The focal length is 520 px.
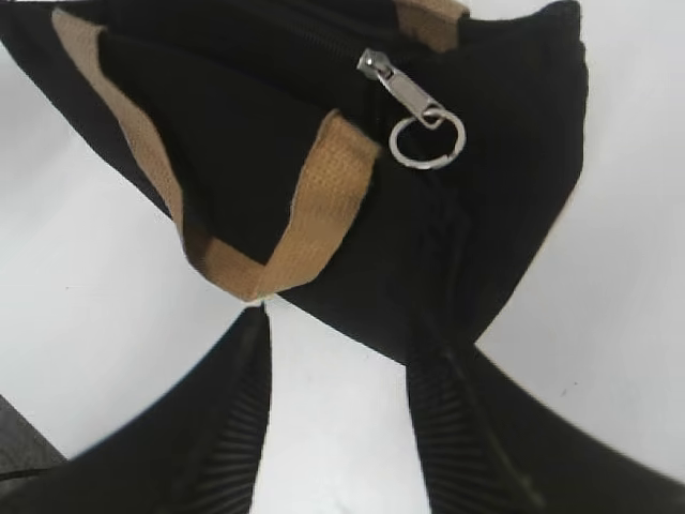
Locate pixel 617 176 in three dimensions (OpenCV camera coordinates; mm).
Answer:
(163, -37, 317)

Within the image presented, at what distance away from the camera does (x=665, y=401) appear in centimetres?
28.2

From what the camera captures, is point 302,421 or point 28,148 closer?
point 302,421

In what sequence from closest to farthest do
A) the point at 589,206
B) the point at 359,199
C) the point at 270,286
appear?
the point at 359,199, the point at 270,286, the point at 589,206

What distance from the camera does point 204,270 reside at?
0.315m

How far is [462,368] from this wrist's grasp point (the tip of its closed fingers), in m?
0.038

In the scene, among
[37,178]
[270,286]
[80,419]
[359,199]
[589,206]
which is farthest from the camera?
[37,178]

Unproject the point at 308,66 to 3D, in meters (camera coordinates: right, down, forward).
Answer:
(-0.013, -0.060, 0.186)

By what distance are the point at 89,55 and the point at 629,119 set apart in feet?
0.979

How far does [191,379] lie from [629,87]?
1.102 feet

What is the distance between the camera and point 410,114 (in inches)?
7.22

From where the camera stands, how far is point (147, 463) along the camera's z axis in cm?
6.4

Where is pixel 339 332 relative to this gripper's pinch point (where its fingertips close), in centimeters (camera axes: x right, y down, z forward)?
(-0.2, 3.6, 21.7)

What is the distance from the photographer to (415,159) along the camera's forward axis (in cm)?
18.0

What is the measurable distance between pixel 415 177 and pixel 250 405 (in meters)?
0.108

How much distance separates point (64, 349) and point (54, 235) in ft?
0.304

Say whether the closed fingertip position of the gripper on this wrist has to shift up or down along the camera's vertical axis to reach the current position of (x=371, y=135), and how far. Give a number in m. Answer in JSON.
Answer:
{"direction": "up", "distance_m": 0.061}

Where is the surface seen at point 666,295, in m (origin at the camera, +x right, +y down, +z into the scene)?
(0.179, 0.032, 0.294)

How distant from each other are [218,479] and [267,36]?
0.519 ft

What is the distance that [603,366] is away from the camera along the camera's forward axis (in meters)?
0.294

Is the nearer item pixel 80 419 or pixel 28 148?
pixel 80 419

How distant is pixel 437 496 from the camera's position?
0.096 metres

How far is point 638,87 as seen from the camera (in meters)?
0.327

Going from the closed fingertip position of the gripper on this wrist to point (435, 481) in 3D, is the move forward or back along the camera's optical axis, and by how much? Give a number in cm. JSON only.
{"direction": "back", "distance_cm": 2.3}

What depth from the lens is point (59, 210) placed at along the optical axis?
423 mm

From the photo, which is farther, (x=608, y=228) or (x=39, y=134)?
(x=39, y=134)
